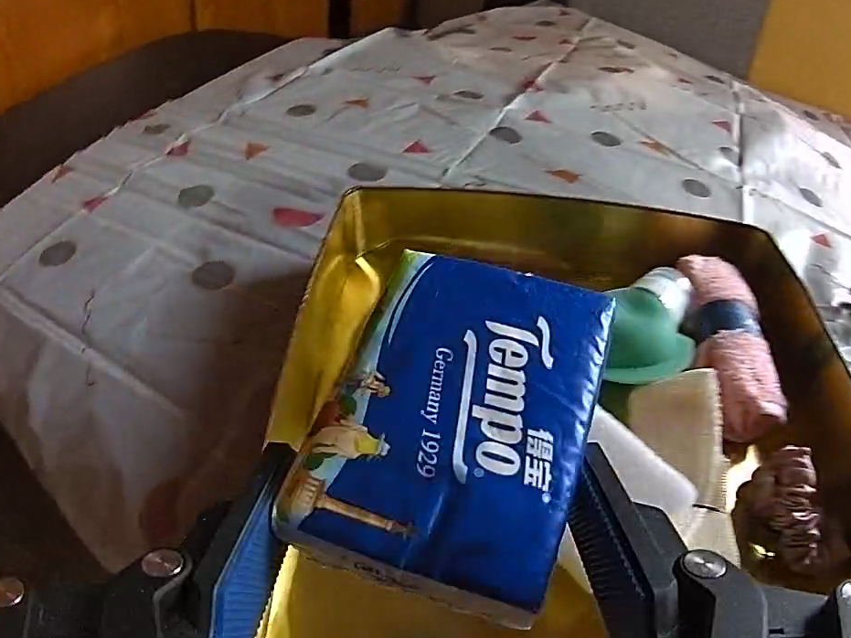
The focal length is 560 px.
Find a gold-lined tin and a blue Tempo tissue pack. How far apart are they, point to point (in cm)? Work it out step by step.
Gold-lined tin: pixel (840, 427), depth ≈ 23.1 cm
Blue Tempo tissue pack: pixel (472, 415), depth ≈ 10.3 cm
Gap in the image plane ≈ 21.1 cm
Depth gap = 23.1 − 10.3 = 12.8 cm
Distance = √(gap in the image plane² + depth gap²) = √(21.1² + 12.8²) = 24.7 cm
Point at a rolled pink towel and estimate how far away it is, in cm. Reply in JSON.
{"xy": [737, 342], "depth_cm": 26.1}
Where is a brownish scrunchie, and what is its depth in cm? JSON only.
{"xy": [792, 488], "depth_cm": 20.8}
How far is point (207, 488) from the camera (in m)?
0.232
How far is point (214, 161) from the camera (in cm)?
44.1
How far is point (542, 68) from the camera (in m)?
0.632
